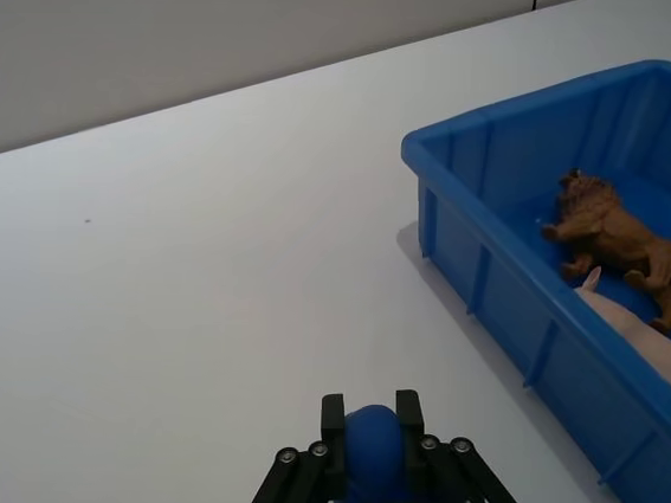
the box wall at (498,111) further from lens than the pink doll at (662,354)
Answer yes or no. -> Yes
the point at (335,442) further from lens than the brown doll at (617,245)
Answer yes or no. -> No
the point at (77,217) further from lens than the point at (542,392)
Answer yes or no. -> Yes
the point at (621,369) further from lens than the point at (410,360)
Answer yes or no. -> No
